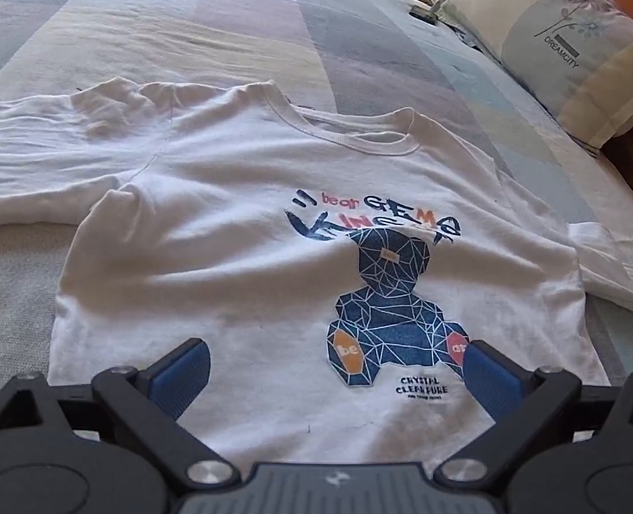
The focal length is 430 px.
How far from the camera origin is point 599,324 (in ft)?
1.176

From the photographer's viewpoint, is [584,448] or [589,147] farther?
[589,147]

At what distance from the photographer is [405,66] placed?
609 millimetres

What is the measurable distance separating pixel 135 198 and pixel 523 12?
0.971 m

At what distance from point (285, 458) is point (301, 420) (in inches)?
0.89

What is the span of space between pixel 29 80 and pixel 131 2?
0.242 m

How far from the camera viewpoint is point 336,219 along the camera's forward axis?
0.316 metres

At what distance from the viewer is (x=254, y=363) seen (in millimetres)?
218

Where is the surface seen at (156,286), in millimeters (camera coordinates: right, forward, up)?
(-86, 221, -16)

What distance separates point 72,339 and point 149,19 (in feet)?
1.380

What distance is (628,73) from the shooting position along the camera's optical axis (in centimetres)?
63.9

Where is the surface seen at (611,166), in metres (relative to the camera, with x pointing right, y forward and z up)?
(0.634, 0.761, 0.192)

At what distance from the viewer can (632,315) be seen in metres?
0.393

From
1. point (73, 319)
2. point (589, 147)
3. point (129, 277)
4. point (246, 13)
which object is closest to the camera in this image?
point (73, 319)

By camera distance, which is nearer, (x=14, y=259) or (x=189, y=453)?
(x=189, y=453)

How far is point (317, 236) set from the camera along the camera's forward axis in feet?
0.970

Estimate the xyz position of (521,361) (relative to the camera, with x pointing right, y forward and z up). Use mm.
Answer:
(149, 285, -77)

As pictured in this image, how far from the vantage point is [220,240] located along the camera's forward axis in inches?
10.11

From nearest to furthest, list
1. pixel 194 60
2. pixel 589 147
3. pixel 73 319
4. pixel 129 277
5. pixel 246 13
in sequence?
pixel 73 319 < pixel 129 277 < pixel 194 60 < pixel 246 13 < pixel 589 147

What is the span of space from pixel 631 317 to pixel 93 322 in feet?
1.659

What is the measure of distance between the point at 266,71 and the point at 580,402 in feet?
1.466

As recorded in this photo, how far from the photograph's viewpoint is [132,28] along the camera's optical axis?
410 millimetres

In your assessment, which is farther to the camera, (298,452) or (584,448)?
(298,452)
